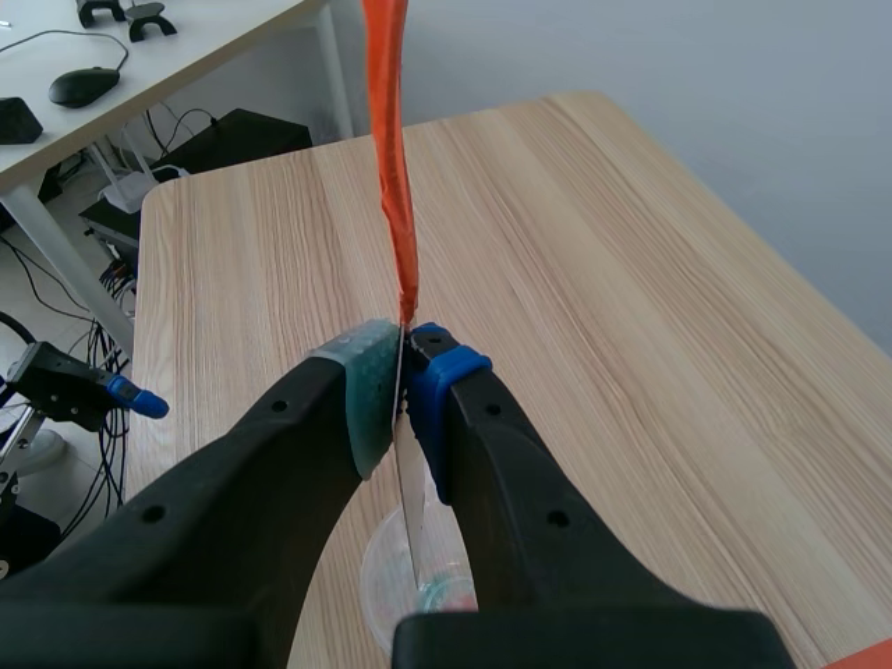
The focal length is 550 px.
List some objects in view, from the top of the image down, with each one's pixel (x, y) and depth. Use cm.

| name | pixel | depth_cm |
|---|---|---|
| white desk | [211, 32] | 94.6 |
| black computer mouse | [81, 88] | 80.3 |
| black box | [18, 124] | 73.6 |
| white power adapter | [127, 194] | 108.7 |

